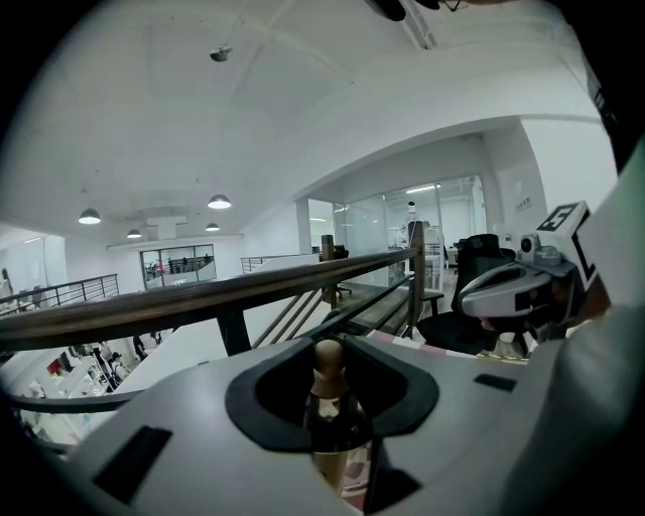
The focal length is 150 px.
(1) Between the kettle lid @ (328, 361) and the surface at (278, 192), what's the distance? Roughly is fine. Reply in plain English.
Solution: It comes to 348 centimetres.
(2) Between the surface at (441, 300) and the surface at (278, 306), what's the distance? Roughly is fine. Reply in plain English.
Solution: It comes to 286 centimetres.
(3) Between the surface at (182, 266) and the surface at (189, 232), what's the distance? Roughly is fine. Reply in plain English.
Solution: It comes to 136 centimetres.
(4) Between the surface at (253, 196) and the surface at (413, 156), what's the distance? Roughly is fine. Reply in plain English.
Solution: It comes to 403 centimetres.
(5) Can you tell how far the kettle lid @ (328, 361) is from the camera? Roughly is fine. Reply in plain English.
Solution: The depth is 9 centimetres.
(6) How far is the surface at (182, 266) from where the picture was taken? Roughly is fine. Reply in plain English.
Solution: 459 centimetres.
(7) The surface at (278, 306) and the surface at (253, 196): which of them is farther from the lens? Reply in plain English.
Solution: The surface at (253, 196) is the farther one.
